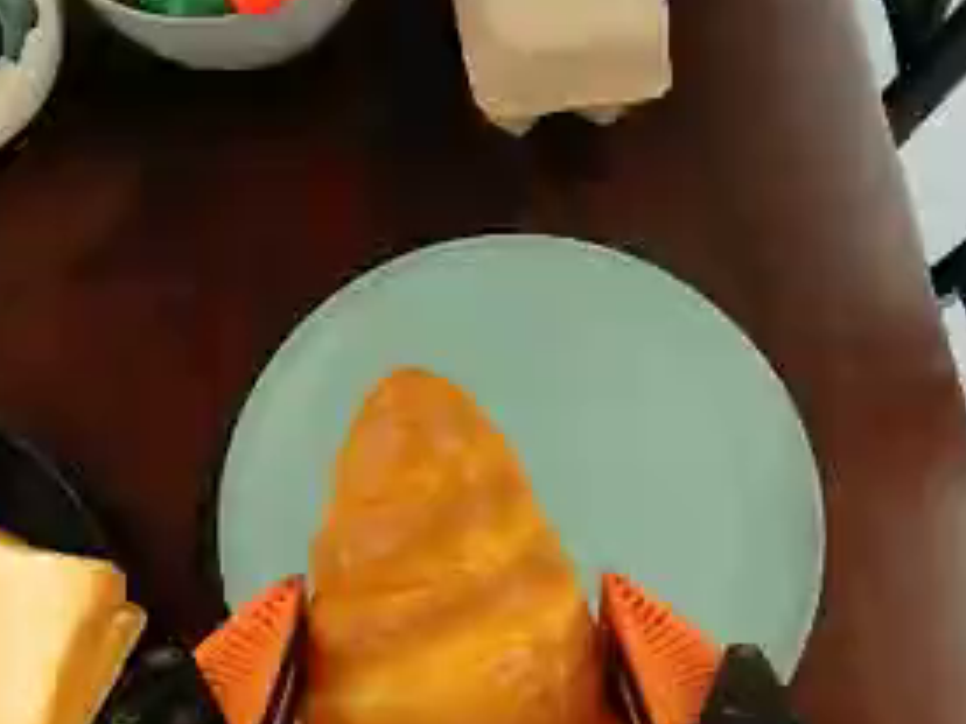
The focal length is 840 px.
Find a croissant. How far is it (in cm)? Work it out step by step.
Pixel: (456, 704)
Edges: (309, 682), (600, 682)
Size in the image = 600 − 309 = 291 px
Real size ≈ 5.7 cm
Depth = focal length × real size ÷ size in the image = 840 × 5.7 ÷ 291 = 16.5 cm
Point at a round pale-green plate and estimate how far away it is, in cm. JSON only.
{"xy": [656, 438], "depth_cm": 37.4}
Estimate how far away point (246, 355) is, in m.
0.396
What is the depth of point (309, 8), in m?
0.385
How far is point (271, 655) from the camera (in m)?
0.163
